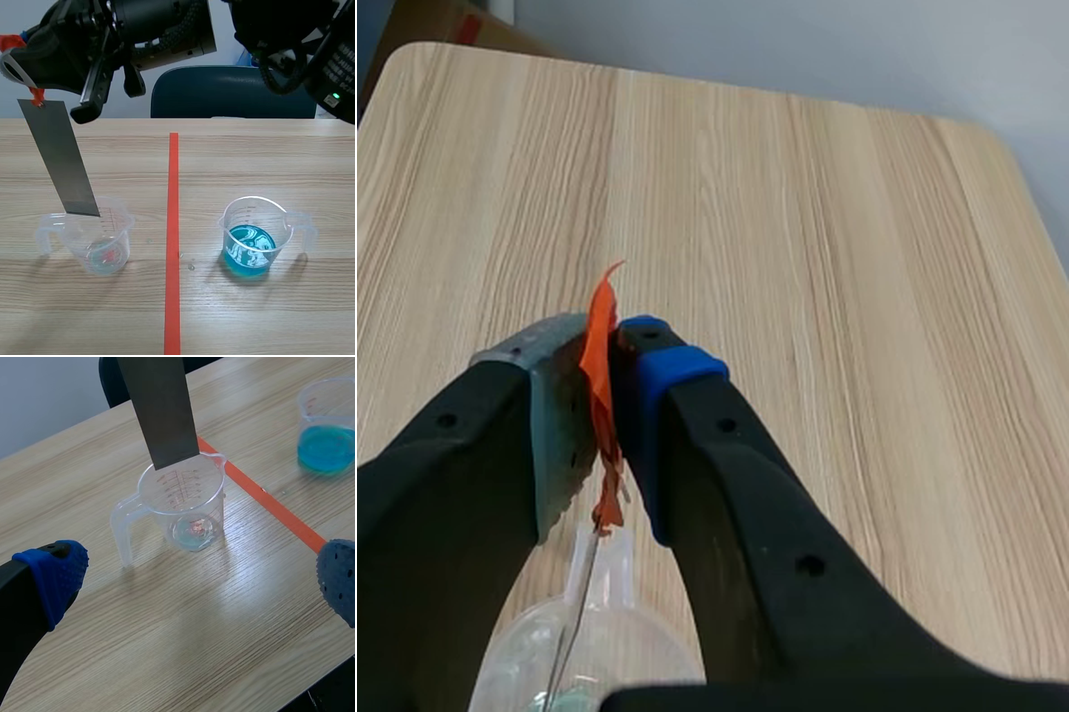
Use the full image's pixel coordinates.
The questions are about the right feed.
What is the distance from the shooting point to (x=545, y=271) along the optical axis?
1.655ft

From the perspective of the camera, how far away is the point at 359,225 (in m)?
0.491

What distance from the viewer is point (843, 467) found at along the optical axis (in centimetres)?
46.5

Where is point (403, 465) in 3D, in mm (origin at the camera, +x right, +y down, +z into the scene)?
(-34, 12, 75)

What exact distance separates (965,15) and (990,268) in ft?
0.840

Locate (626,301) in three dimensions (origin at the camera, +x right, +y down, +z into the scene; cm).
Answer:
(-6.2, -3.9, 50.3)

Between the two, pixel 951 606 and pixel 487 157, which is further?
pixel 487 157

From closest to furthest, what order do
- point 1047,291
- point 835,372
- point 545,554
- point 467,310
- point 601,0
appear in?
point 545,554
point 467,310
point 835,372
point 1047,291
point 601,0

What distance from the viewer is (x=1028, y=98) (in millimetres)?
677

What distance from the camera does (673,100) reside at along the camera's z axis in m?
0.645

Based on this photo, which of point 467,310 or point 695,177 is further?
point 695,177

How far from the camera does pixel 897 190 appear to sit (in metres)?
0.632

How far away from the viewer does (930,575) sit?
0.435 m

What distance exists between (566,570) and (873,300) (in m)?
0.308

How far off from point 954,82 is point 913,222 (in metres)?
0.197

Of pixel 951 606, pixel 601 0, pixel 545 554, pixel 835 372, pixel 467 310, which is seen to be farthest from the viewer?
pixel 601 0

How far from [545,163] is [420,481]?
531 mm

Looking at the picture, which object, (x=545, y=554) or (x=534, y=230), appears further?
(x=534, y=230)

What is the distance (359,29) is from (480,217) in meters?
0.722

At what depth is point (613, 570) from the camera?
12.53 inches

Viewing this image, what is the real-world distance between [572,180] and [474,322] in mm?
156

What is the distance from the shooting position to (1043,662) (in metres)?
0.418

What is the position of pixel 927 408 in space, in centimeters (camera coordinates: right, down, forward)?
(15.0, 3.6, 50.5)
